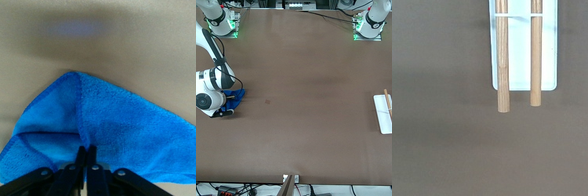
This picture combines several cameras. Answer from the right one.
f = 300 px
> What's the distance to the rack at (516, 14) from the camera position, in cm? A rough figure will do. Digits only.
45
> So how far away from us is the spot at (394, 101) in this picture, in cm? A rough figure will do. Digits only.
55
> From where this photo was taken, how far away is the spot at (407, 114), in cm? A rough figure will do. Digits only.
55
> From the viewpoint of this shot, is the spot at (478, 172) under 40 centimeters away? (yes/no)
No.
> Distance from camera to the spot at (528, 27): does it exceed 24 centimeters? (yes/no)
Yes.
